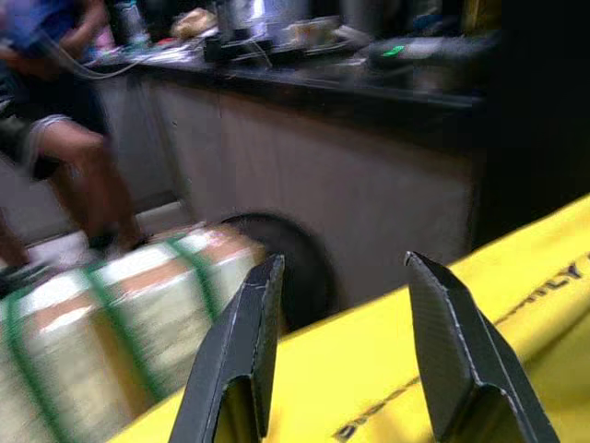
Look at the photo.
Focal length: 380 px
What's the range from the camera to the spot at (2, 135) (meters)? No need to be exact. 1.02 m
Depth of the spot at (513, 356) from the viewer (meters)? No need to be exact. 0.07 m
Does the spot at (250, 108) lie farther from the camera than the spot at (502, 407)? Yep
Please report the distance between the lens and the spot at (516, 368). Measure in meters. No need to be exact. 0.07 m
